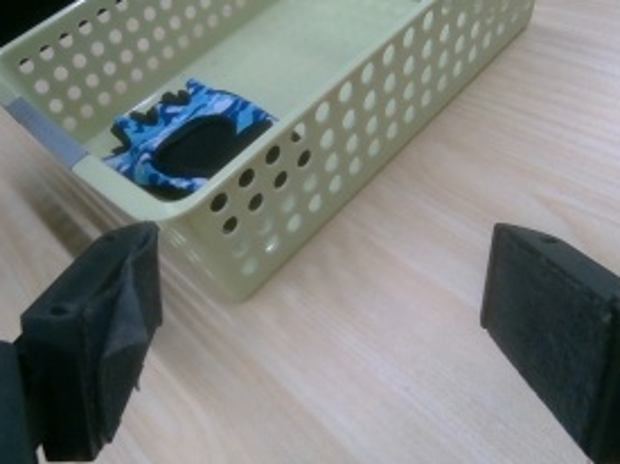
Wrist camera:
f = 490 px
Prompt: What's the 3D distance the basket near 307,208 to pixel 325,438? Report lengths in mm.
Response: Looks like 102 mm.

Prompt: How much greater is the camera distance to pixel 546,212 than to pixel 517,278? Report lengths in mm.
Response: 149 mm behind.

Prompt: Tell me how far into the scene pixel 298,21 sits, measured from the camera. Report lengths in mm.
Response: About 386 mm.

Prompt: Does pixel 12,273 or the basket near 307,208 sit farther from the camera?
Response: The farther one is pixel 12,273.

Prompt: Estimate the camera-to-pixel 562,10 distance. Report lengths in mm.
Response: It's about 329 mm away.

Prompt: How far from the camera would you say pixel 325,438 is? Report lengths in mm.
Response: That's 199 mm.

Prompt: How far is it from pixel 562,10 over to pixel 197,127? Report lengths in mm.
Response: It's about 251 mm.

